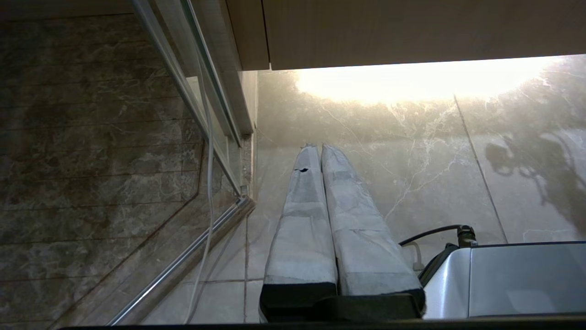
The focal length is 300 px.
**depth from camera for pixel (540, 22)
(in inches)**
21.3 inches.

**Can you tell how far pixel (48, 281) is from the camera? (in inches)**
22.2 inches.

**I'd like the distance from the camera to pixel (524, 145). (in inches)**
26.9 inches.

